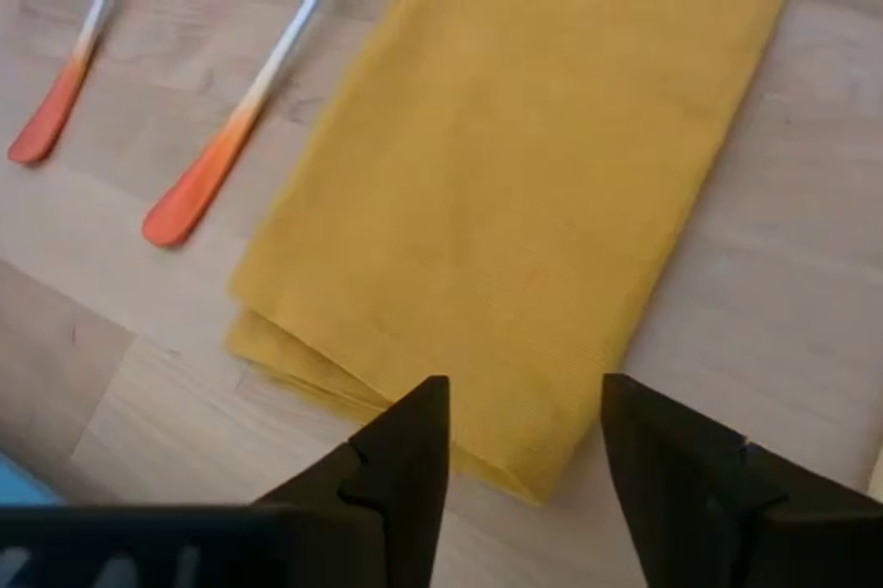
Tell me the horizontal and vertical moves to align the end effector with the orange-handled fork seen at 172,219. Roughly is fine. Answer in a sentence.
The end effector points straight at the orange-handled fork seen at 172,219 after shifting 5 inches to the left and 1 inch up.
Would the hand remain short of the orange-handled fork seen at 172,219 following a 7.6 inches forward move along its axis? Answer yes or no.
No.
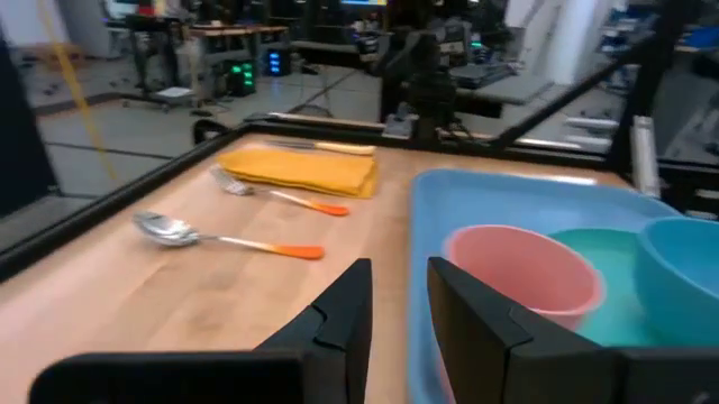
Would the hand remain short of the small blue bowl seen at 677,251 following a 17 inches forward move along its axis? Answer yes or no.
No.
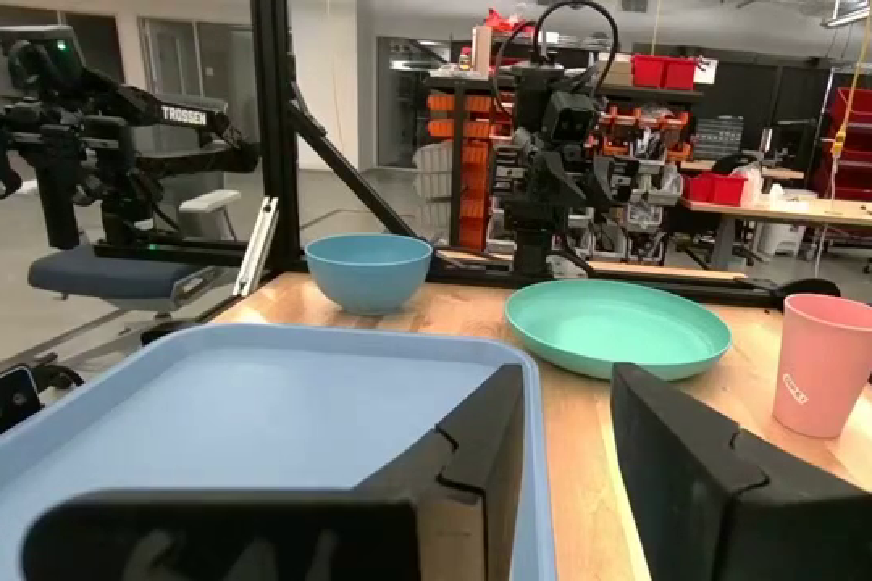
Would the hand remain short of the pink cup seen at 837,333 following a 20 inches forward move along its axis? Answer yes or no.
No.
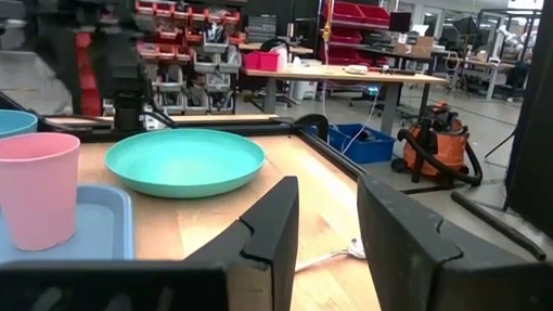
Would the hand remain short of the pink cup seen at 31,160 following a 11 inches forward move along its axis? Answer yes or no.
No.
